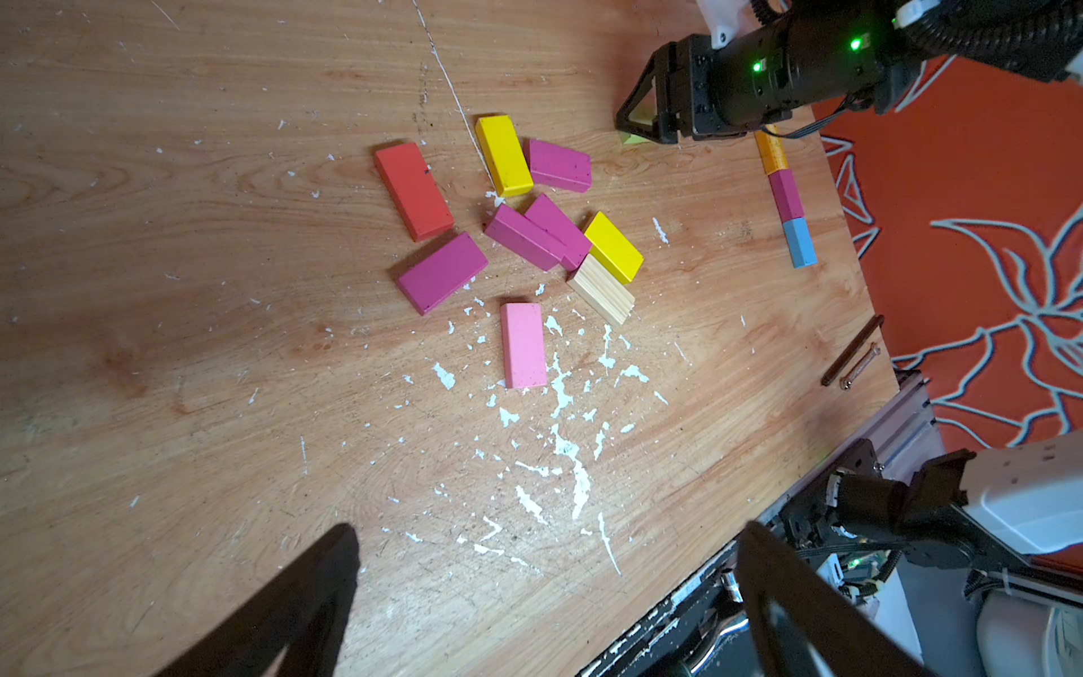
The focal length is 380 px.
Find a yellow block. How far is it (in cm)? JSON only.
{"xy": [502, 149], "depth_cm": 30.1}
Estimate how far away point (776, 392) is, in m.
0.43
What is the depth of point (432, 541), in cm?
25.0
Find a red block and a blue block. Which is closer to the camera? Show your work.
Red block: at (400, 163), depth ≈ 26.3 cm
Blue block: at (802, 252), depth ≈ 46.8 cm
Depths: 26.3 < 46.8
Closer to the camera: red block
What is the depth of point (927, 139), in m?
0.52
